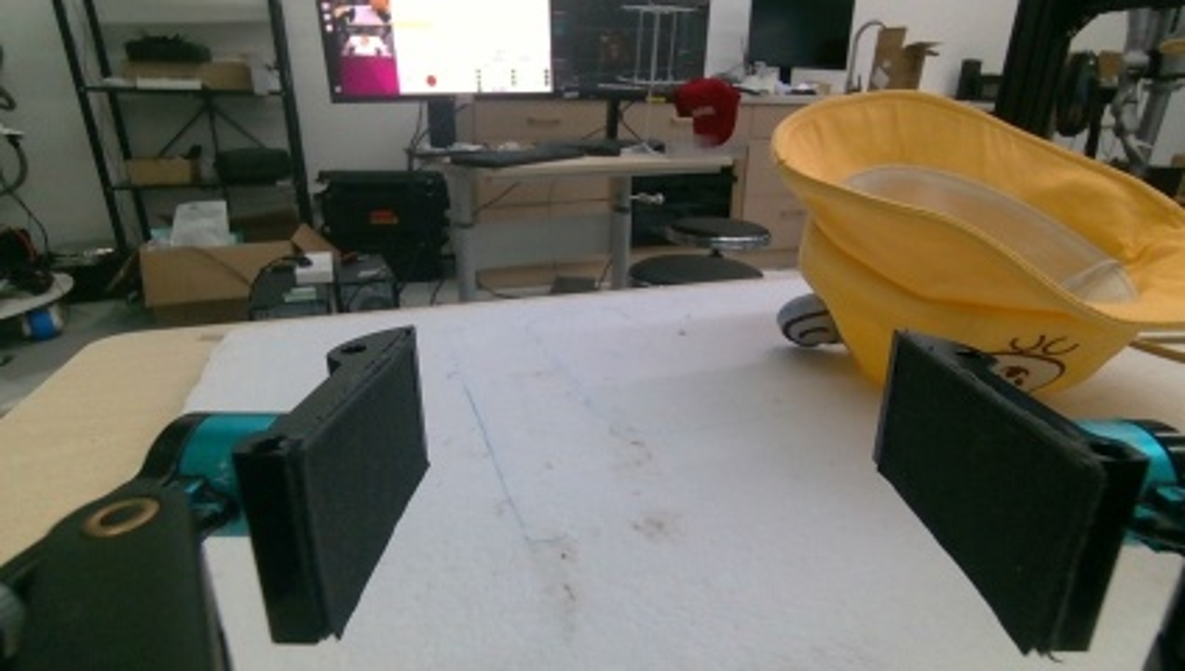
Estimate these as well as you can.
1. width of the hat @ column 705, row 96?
Best guess: 177 mm.
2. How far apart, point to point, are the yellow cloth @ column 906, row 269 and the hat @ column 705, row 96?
Estimated: 1612 mm.
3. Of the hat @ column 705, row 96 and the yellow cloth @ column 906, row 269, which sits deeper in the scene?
Farther: the hat
